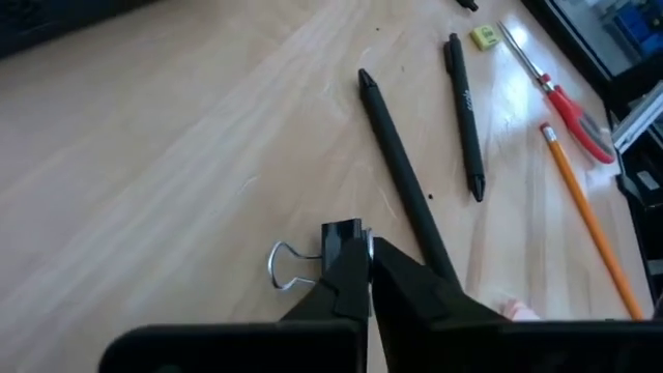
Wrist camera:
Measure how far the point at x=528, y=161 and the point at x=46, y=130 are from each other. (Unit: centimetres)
28.8 cm

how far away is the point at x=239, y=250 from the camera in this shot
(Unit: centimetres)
10.7 cm

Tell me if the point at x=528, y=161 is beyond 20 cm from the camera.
yes

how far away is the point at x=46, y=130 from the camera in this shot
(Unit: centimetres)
9.0 cm

